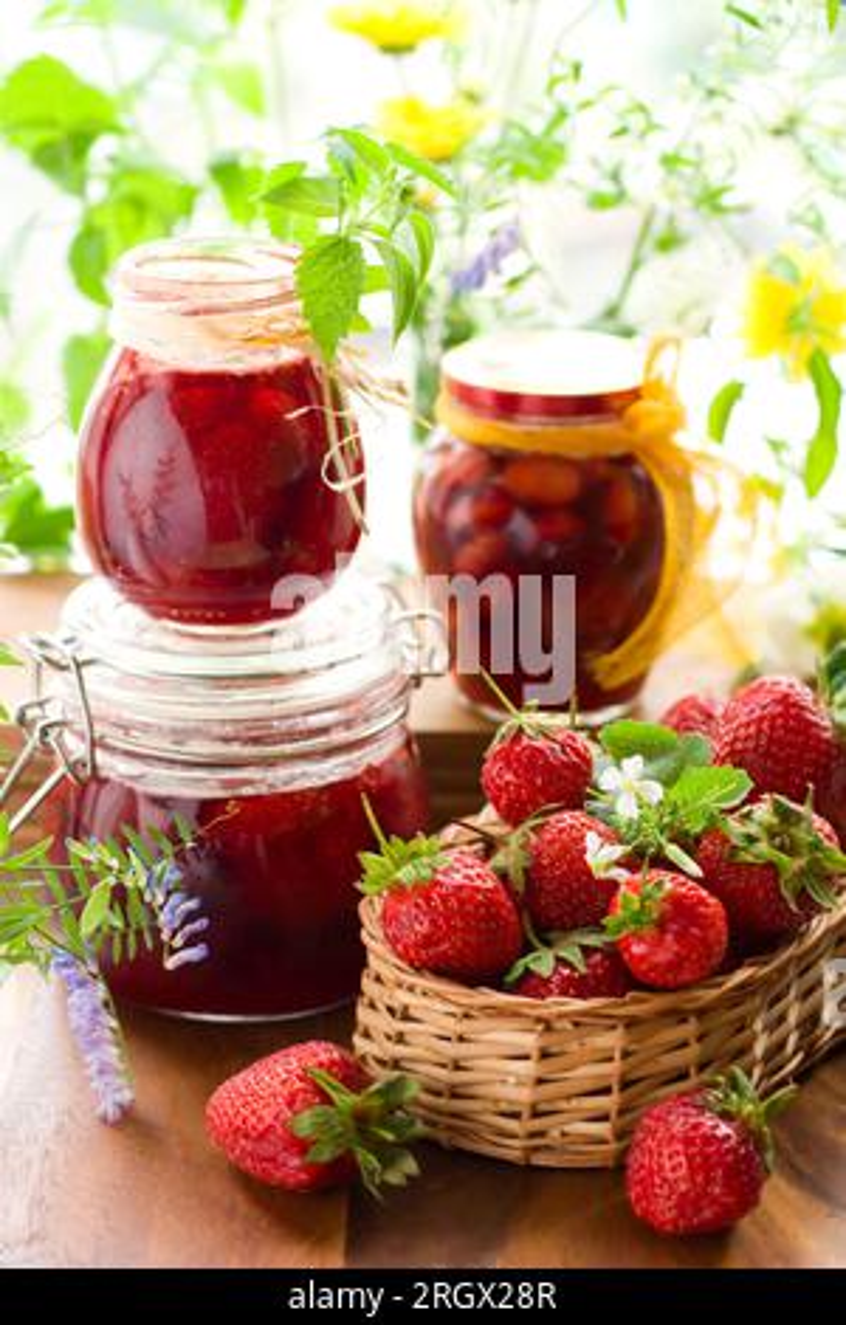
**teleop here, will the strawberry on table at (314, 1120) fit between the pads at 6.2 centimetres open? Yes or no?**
Yes

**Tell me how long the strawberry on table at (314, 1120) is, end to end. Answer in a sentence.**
The longest side of the strawberry on table at (314, 1120) is approximately 5.3 centimetres.

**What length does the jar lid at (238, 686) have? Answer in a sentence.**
The estimated length of the jar lid at (238, 686) is 9.7 centimetres.

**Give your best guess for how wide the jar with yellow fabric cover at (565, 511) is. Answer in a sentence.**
The width across the jar with yellow fabric cover at (565, 511) works out to 9.1 centimetres.

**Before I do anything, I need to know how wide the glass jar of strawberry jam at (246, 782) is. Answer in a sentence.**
To fit around the glass jar of strawberry jam at (246, 782), the fingers should spread 10.5 centimetres.

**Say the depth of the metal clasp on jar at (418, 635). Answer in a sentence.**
The range from the camera to the metal clasp on jar at (418, 635) is 99.0 centimetres.

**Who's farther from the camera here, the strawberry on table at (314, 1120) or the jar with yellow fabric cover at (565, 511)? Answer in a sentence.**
In this photo, of the strawberry on table at (314, 1120) and the jar with yellow fabric cover at (565, 511), the more distant one is the jar with yellow fabric cover.

